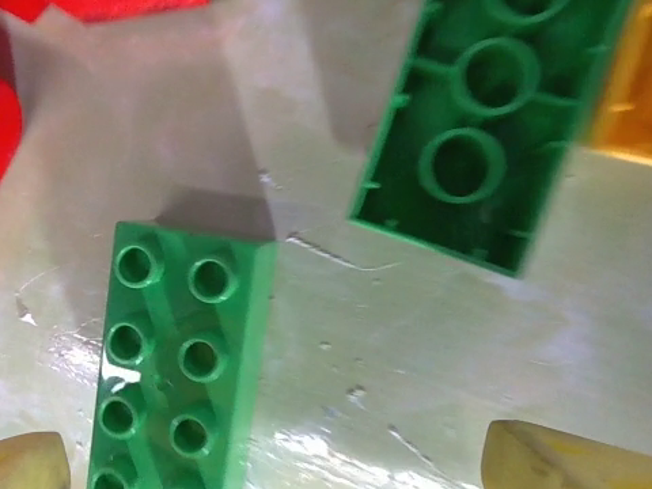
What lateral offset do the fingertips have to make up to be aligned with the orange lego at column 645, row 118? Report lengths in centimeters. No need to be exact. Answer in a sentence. The lateral shift required before the jaws line up with the orange lego at column 645, row 118 is 6 cm to the right.
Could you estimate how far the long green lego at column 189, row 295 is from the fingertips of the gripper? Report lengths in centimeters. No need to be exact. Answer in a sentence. Measured from the fingertips, the long green lego at column 189, row 295 is 4 cm away.
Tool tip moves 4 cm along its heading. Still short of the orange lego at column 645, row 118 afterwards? No.
